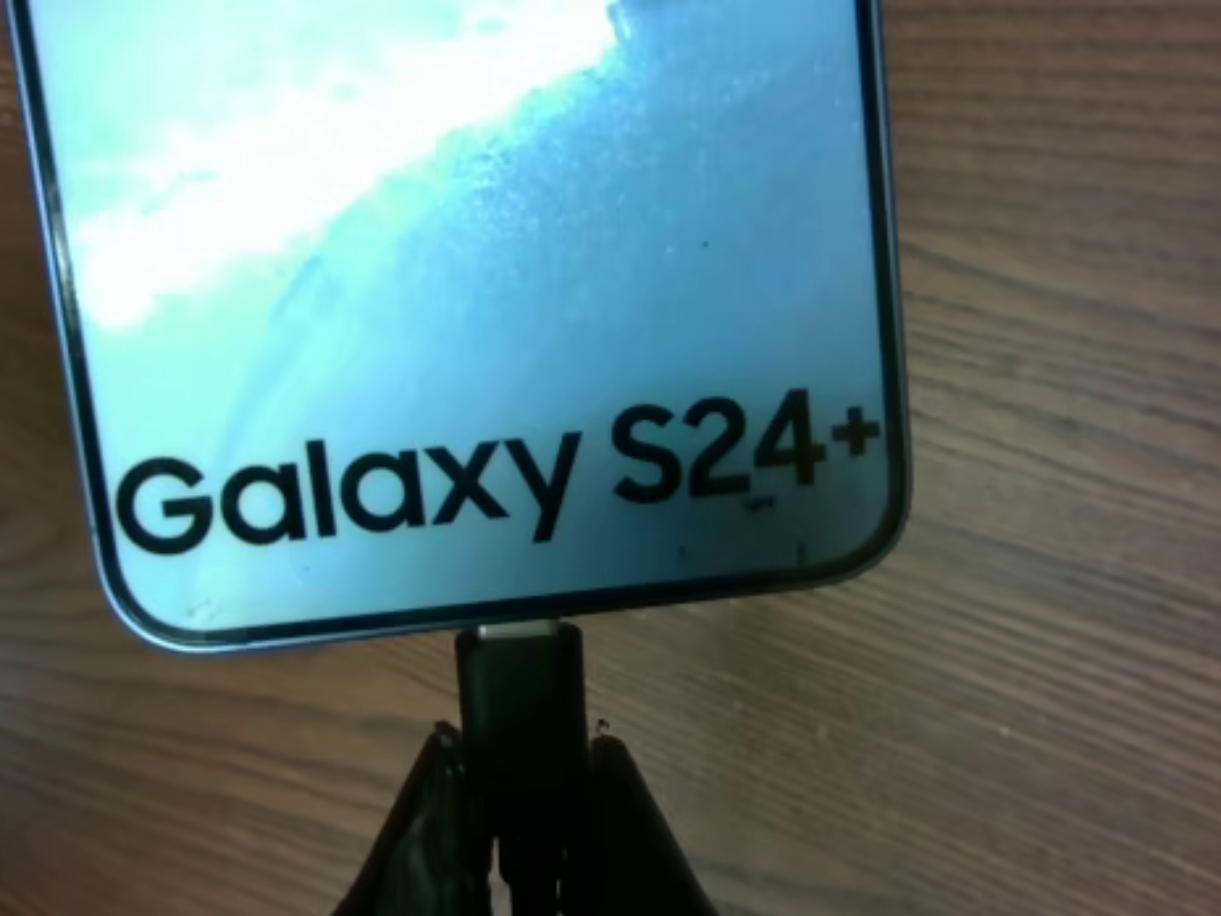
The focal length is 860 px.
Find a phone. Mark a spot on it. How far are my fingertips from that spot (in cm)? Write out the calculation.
Where the fingertips would meet: at (552, 781), depth: about 9.5 cm
Phone: at (471, 237), depth: about 7.2 cm
Ahead = object depth - fingertip depth = 7.2 - 9.5 = -2.3 cm
Right of the fingertips: about -0.7 cm
Down from the fingertips: about -5.4 cm
Total distance = sqrt(ahead^2 + right^2 + down^2) = sqrt((-2.3)^2 + (-0.7)^2 + (-5.4)^2) = 5.9 cm
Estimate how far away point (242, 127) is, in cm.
7.0
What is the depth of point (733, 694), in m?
0.226
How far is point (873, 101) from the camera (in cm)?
7.2
